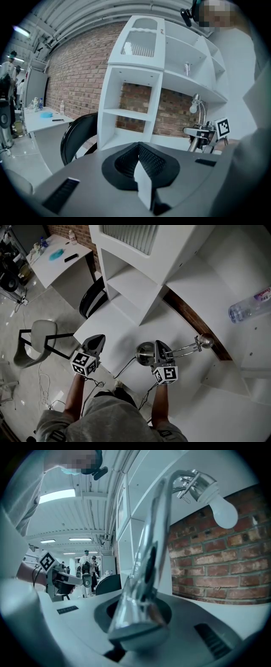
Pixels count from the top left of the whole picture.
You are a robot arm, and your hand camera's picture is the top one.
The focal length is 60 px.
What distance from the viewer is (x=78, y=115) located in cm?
64.0

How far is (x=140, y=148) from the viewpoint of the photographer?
0.095 m

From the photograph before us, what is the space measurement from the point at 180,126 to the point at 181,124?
2.4 centimetres

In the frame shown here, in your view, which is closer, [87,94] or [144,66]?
[144,66]

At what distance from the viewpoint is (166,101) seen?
583mm

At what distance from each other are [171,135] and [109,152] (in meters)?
0.699

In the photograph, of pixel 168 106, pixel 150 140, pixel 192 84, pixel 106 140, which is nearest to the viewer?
pixel 192 84

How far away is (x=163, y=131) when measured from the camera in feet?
1.967

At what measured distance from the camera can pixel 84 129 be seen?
0.807 feet

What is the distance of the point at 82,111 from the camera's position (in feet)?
2.083

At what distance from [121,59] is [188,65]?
517 mm

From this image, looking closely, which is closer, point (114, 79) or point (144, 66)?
point (144, 66)

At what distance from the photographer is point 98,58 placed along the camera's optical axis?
0.596 m

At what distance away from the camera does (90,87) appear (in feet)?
2.022

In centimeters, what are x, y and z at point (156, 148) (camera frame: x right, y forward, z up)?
(3.1, 8.6, -5.9)

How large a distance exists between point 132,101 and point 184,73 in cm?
50.8

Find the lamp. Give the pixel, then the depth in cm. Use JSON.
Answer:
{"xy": [193, 109], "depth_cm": 32.6}

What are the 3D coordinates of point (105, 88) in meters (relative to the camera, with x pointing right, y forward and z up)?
(-0.159, 0.300, 0.108)
